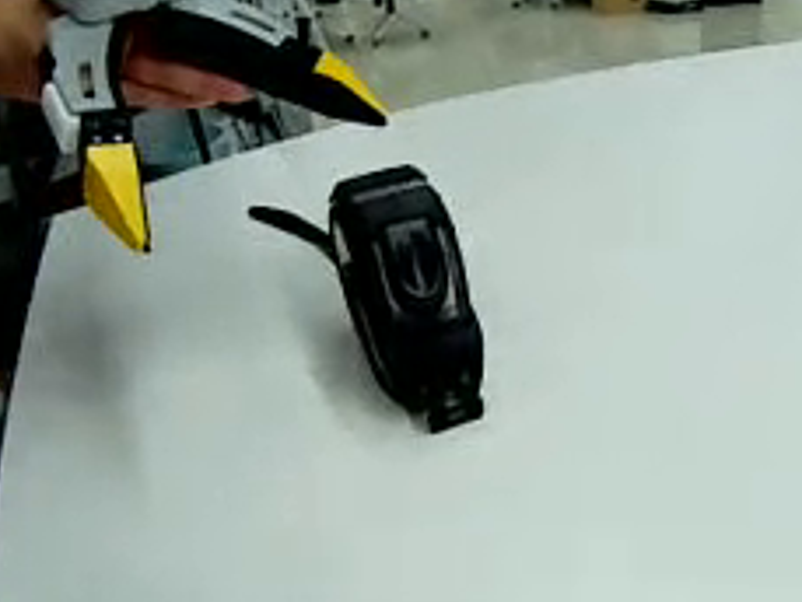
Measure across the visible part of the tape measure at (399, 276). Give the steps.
Physical span ≈ 10.2 cm
Opposite edges: (334, 188), (481, 387)
Span in pixels = √((481 - 334)² + (387 - 188)²) = 247 px
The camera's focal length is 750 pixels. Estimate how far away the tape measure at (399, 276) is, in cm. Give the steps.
Depth = focal length · physical span / span in pixels = 750 · 10.2 / 247 = 31.0 cm
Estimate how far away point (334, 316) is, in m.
0.38
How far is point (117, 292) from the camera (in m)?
0.42
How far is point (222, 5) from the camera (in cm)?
33.2
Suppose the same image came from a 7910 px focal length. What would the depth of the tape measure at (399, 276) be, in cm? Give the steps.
Depth = focal length · physical span / span in pixels = 7910 · 10.2 / 247 = 326.6 cm
